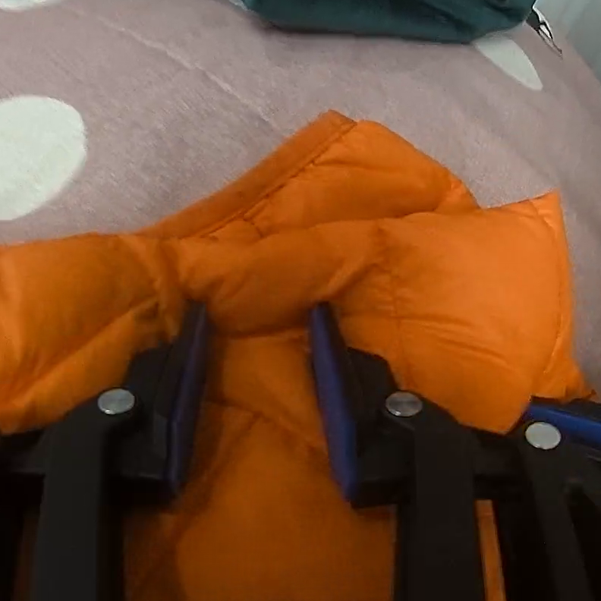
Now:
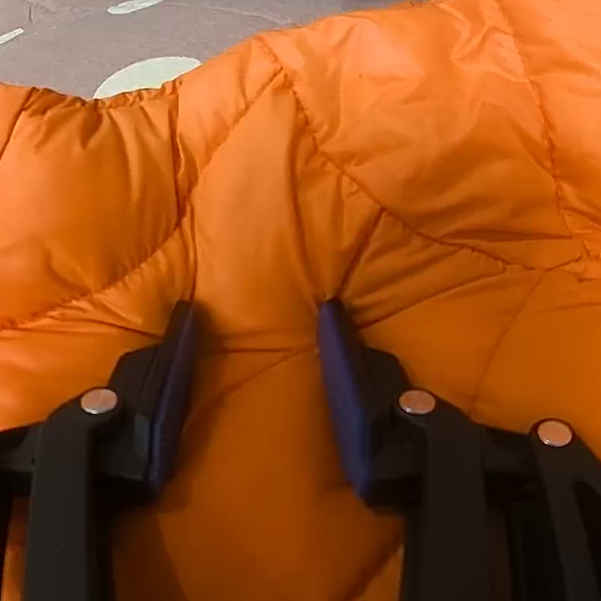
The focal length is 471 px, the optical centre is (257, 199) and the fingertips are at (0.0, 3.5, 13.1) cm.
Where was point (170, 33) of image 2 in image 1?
[54, 57]
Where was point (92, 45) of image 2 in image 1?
out of view
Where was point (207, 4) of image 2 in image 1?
[106, 19]
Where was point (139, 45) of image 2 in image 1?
[14, 67]
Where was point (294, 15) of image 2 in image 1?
[206, 58]
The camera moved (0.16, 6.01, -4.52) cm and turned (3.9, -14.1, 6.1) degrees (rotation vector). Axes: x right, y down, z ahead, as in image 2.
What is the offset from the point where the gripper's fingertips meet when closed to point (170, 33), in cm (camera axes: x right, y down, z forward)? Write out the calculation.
Same point in image 1: (54, 57)
Lens distortion: large, but it mostly cancels out here
With the camera's turn undone = (54, 57) rotated by (-3.9, 14.1, -6.1) degrees = (172, 115)
Parallax in y = 115 - 33 = 82 px
Pixels from centre = 115 - 199 = -84 px
Depth = (focal length * move down - pixels from centre * move ahead) / parallax = (471 * 6.01 - (-84) * (-4.52)) / 82 = (2830.71 - 379.68) / 82 = 2451.03 / 82 = 29.9 cm
Right of the camera: about -5.8 cm
Down from the camera: about -11.1 cm
Offset = (right, down, depth) - fingertips = (-5.8, -11.1, 29.9) - (0.0, 3.5, 13.1) = (-5.8, -14.6, 16.8) cm
Is that point where the fingertips would close? no
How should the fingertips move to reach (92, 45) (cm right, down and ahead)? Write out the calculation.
Same point in image 1: out of view, so can't triangulate
Depth by eye: about 30.9 cm
Right of the camera: about -11.7 cm
Down from the camera: about -11.0 cm
Offset = (right, down, depth) - fingertips = (-11.7, -11.0, 30.9) - (0.0, 3.5, 13.1) = (-11.7, -14.5, 17.8) cm
Is that point where the fingertips would close? no
